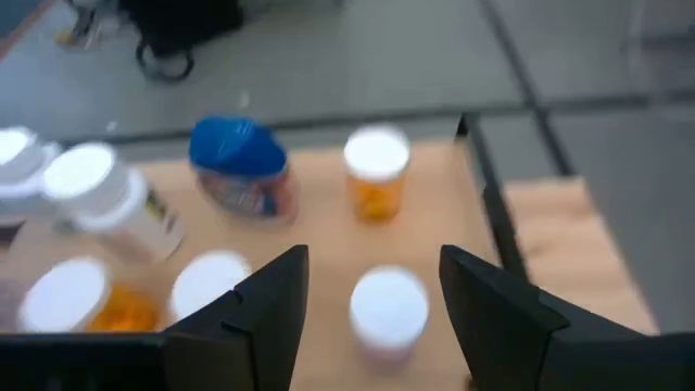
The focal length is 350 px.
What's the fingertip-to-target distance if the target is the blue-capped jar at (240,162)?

144 mm

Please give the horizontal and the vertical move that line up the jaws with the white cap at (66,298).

171 mm to the left, then 69 mm down

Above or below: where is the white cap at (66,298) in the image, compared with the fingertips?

below

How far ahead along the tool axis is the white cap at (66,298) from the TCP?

72 mm

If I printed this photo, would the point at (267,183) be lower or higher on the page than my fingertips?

higher

